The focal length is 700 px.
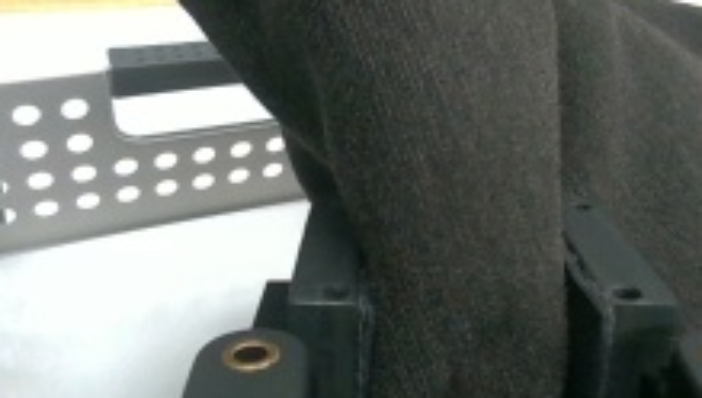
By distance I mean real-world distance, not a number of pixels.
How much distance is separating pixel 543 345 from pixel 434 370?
13 mm

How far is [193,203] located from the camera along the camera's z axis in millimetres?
297

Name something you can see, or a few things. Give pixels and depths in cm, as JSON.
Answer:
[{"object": "cloth", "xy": [450, 136], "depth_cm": 7.8}]

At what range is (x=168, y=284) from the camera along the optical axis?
0.925 feet

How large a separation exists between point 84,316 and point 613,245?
227mm

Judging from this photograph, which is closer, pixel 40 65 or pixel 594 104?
pixel 594 104

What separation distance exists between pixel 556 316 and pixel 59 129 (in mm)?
209

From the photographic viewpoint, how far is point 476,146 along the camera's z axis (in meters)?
0.079

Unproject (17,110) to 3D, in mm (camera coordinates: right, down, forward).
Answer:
(-108, -29, 233)

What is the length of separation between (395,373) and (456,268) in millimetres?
14

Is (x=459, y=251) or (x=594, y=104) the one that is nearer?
(x=459, y=251)

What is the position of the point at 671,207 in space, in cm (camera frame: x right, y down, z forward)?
(7.6, 0.2, 16.1)

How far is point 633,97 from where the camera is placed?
0.168 meters

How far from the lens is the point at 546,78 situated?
0.085m

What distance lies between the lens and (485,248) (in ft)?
0.261

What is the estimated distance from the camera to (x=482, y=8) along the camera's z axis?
7.9 centimetres

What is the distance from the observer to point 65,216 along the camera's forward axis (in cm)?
27.5

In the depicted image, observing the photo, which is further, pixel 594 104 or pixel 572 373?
pixel 594 104
